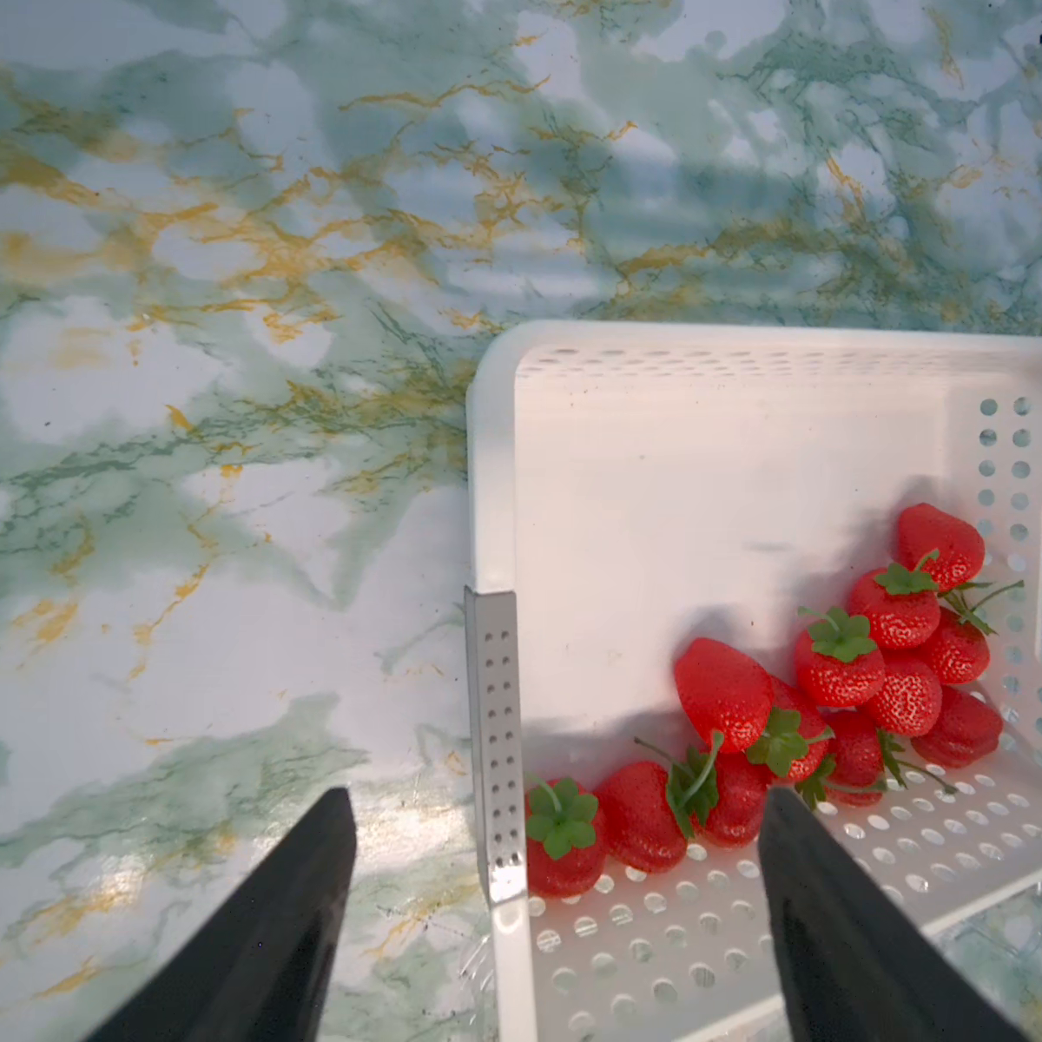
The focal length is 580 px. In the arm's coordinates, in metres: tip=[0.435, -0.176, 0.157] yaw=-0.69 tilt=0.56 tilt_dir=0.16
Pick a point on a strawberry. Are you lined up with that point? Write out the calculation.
Strawberry: pixel (723, 685)
Going straight down, the gripper lands at: (403, 613)
Offset right in the image ~ 0.131 m
Offset up in the image ~ -0.036 m
Image right, in the arm's axes = (cos(yaw), sin(yaw)) = (cos(-0.69), sin(-0.69)) = (0.771, -0.637)
Image up, in the arm's axes = (-sin(yaw), cos(yaw)) = (0.637, 0.771)
Move = offset right * image right + offset up * image up = 0.131 * (0.771, -0.637) + (-0.036) * (0.637, 0.771) = (0.078, -0.111) m
Target = tip + move = (0.435, -0.176) + (0.078, -0.111) = (0.513, -0.287) m
Length of the move = sqrt(0.078**2 + (-0.111)**2) = 0.136 m
Lined up (within 0.02 m)? 0.136 >= 0.02, so no
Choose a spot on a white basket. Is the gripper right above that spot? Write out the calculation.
White basket: pixel (701, 468)
Going straight down, the gripper lands at: (403, 613)
Offset right in the image ~ 0.134 m
Offset up in the image ~ 0.051 m
Image right, in the arm's axes = (cos(yaw), sin(yaw)) = (cos(-0.69), sin(-0.69)) = (0.771, -0.637)
Image up, in the arm's axes = (-sin(yaw), cos(yaw)) = (0.637, 0.771)
Move = offset right * image right + offset up * image up = 0.134 * (0.771, -0.637) + 0.051 * (0.637, 0.771) = (0.136, -0.046) m
Target = tip + move = (0.435, -0.176) + (0.136, -0.046) = (0.571, -0.222) m
Length of the move = sqrt(0.136**2 + (-0.046)**2) = 0.144 m
Lined up (within 0.02 m)? 0.144 >= 0.02, so no
